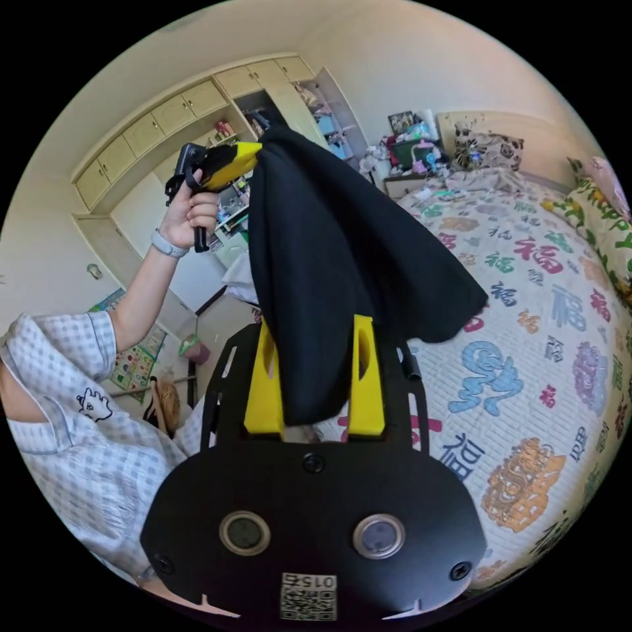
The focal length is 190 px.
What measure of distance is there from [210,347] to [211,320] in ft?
2.14

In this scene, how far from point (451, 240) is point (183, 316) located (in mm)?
3037

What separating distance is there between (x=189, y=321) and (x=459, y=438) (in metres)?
3.11

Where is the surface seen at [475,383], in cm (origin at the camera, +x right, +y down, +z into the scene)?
(30.6, 11.8, 25.8)

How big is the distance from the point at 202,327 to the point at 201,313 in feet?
1.96

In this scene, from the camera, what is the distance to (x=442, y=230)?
0.60 meters

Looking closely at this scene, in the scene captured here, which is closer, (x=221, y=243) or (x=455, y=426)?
(x=455, y=426)

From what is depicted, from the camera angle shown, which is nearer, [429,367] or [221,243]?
[429,367]

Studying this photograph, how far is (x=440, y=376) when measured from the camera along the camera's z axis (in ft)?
1.00

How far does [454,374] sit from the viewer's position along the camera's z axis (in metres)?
0.29

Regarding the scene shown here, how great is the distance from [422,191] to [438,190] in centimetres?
13.1

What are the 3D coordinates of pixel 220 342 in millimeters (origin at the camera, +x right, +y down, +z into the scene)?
(-1026, 236, 1870)

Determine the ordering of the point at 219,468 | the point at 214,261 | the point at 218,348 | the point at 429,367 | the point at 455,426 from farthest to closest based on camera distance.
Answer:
the point at 214,261
the point at 218,348
the point at 429,367
the point at 455,426
the point at 219,468

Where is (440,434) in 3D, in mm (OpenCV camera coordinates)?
(220, 197, 242)

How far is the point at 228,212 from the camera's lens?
2.02 metres

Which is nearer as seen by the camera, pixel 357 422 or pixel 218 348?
pixel 357 422

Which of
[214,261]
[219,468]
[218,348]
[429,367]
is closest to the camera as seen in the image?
[219,468]

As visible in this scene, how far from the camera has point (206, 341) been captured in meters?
2.06

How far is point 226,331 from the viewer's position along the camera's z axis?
1965mm

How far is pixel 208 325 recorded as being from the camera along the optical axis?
2337mm

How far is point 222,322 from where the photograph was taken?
7.093 feet

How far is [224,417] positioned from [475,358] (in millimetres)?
427

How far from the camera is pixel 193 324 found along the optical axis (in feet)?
8.15
